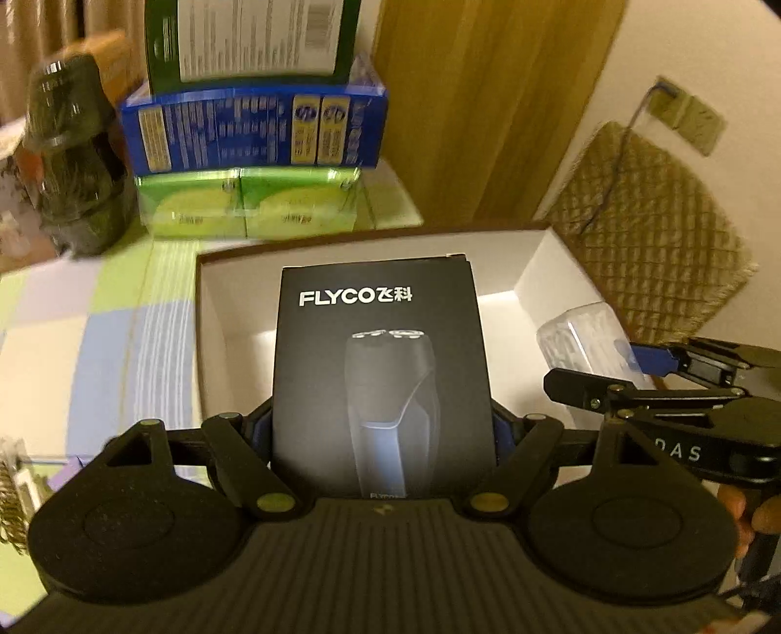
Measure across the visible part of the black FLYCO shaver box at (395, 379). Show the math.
True size: about 7.3 cm
Edge pixels: (273, 388), (487, 373)
Size in the image = sqrt((487 - 273)^2 + (388 - 373)^2) = 215 px
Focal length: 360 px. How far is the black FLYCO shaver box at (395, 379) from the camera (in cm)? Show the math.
Distance = focal length * true size / size in the image = 360 * 7.3 / 215 = 12.2 cm
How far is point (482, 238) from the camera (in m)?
0.331
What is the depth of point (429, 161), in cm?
64.5
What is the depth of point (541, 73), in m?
0.538
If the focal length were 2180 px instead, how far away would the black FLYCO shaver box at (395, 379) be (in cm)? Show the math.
Distance = focal length * true size / size in the image = 2180 * 7.3 / 215 = 74.0 cm
